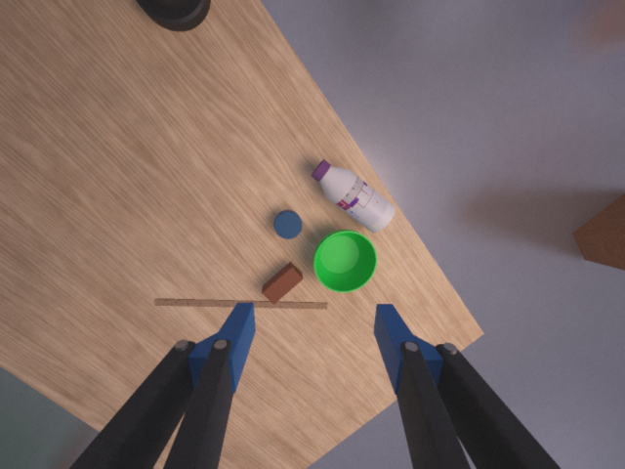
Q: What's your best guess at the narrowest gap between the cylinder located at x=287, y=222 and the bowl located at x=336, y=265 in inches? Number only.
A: 1.3
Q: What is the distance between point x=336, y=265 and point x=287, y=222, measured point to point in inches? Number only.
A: 4.4
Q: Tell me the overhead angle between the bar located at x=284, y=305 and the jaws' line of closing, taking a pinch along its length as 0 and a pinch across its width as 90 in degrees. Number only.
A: 5
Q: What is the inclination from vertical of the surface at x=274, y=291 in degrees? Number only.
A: 89
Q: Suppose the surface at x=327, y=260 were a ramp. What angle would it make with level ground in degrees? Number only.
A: 1
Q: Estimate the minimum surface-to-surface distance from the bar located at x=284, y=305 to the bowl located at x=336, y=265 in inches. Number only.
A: 1.9
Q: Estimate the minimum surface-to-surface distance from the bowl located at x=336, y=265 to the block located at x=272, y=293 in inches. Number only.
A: 0.9
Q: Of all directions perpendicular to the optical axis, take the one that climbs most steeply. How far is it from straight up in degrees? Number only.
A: 75
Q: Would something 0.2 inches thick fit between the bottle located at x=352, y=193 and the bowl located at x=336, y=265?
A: yep
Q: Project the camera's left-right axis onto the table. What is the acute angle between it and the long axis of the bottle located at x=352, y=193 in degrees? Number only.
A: 37
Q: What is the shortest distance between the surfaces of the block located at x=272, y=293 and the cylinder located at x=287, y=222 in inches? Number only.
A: 1.6
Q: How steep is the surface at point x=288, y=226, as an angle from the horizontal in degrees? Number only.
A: 0
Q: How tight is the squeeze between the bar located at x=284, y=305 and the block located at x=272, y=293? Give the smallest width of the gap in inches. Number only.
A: 0.3
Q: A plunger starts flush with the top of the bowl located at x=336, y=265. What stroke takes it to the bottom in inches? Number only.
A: 1.6
